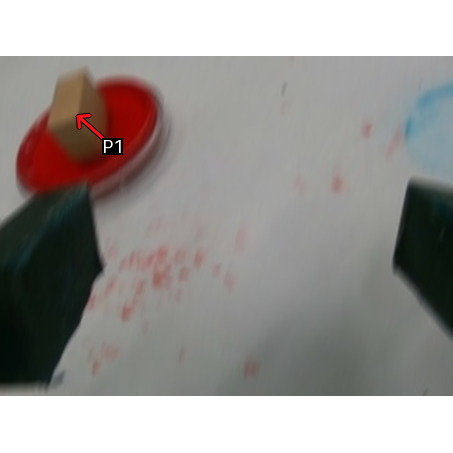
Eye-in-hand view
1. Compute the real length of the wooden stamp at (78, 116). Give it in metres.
0.040
